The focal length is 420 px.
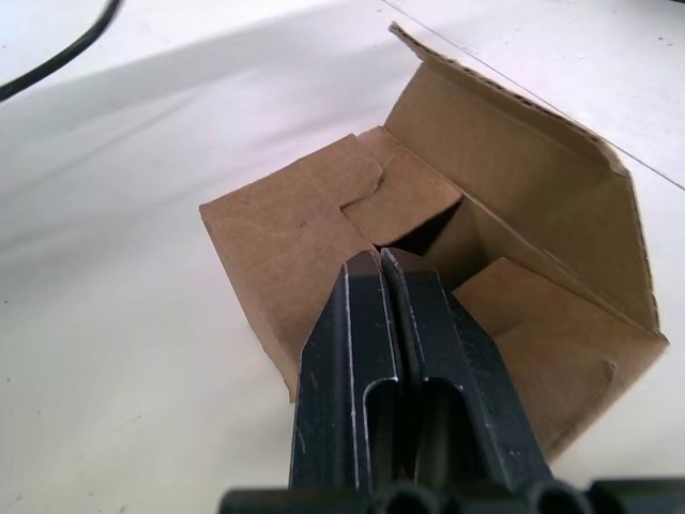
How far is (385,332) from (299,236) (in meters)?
0.06

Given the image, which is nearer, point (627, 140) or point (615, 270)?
point (615, 270)

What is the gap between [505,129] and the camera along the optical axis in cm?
10.3

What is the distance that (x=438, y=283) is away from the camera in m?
0.08

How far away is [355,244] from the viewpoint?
0.11m

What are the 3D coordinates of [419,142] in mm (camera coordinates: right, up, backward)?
(24, 35, -131)

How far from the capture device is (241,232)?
0.380 feet

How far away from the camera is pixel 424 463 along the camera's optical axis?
0.203 ft

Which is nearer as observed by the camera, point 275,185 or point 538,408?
point 538,408

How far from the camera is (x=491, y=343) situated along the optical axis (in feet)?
0.21

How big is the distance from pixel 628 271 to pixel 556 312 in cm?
1.7

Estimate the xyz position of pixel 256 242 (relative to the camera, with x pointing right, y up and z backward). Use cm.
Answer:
(-2.4, 0.3, -11.4)

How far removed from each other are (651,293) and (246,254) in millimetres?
93

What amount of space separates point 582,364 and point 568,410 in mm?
10

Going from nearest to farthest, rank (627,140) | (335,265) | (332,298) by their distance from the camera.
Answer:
(332,298), (335,265), (627,140)

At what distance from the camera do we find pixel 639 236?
3.25 inches

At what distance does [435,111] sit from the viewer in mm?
123

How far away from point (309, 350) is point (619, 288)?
0.225 feet

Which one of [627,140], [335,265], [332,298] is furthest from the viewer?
[627,140]

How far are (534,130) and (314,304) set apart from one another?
6.5 cm

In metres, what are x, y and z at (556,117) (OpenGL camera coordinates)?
(0.044, 0.028, -0.086)

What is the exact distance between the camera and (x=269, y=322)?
10.2 centimetres

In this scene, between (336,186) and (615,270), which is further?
(336,186)
